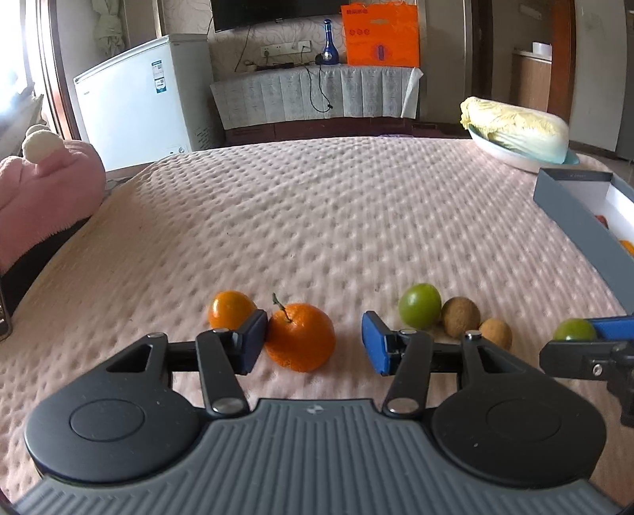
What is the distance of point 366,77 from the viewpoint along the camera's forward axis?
4.723ft

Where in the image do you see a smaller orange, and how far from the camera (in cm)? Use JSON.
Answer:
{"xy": [232, 309], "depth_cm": 17.0}

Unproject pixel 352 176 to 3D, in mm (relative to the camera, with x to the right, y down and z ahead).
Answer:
(45, -90, 359)

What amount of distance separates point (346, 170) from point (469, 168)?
17.1 cm

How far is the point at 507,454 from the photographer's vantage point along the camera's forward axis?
38mm

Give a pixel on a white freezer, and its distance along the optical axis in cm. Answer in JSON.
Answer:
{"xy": [147, 103], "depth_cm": 138.7}

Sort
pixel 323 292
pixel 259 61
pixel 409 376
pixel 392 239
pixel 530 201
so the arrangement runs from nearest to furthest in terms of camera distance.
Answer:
pixel 409 376
pixel 323 292
pixel 392 239
pixel 530 201
pixel 259 61

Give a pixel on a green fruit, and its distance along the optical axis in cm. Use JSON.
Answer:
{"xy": [420, 305], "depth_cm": 16.8}

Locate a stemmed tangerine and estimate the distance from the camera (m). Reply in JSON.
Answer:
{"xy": [299, 337], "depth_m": 0.145}

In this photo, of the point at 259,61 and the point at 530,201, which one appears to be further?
the point at 259,61

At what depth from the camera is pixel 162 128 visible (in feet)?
4.915

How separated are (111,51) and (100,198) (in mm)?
2312

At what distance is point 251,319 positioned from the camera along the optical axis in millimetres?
139

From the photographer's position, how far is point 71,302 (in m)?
0.213

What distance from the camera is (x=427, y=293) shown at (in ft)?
0.555

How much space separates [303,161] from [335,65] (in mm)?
1463

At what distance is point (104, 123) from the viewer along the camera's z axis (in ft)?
4.722

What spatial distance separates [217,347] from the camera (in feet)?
0.298

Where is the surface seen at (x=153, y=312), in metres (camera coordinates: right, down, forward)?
(-0.128, 0.050, 0.205)

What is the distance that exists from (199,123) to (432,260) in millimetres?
1805

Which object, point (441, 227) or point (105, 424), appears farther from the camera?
point (441, 227)
